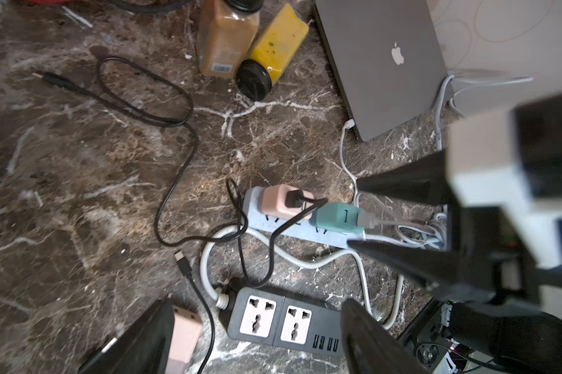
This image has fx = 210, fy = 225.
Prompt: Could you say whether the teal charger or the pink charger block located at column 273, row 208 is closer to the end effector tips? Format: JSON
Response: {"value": "pink charger block"}

